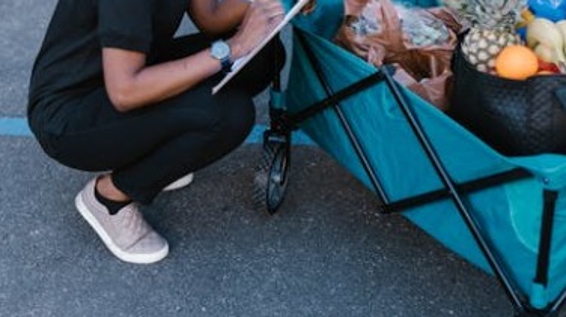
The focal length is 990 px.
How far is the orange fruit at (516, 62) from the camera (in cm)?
257.2
